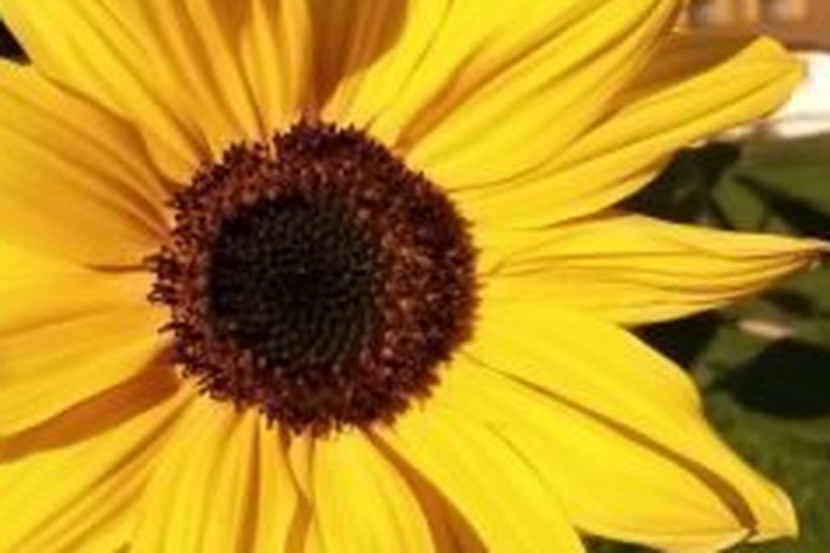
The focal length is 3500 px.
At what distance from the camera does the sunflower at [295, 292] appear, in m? Roughly 0.483 m.
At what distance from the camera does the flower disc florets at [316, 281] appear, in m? Roughly 0.485 m.
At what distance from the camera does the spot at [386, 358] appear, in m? Roughly 0.472 m.
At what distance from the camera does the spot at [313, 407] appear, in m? Roughly 0.470 m.
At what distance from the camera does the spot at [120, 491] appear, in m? Roughly 0.453 m.
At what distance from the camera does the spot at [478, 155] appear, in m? Roughly 0.468 m.
